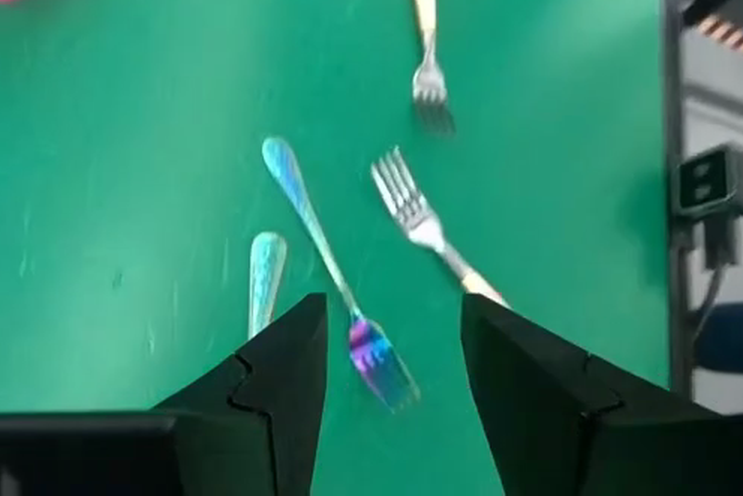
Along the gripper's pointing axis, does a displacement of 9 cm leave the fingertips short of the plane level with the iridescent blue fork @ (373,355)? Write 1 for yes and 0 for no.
1
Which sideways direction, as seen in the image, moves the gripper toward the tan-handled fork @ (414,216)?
right
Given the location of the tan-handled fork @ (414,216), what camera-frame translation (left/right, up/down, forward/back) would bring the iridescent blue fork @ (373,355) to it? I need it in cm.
right by 2.8 cm, up by 8.1 cm, forward by 3.5 cm
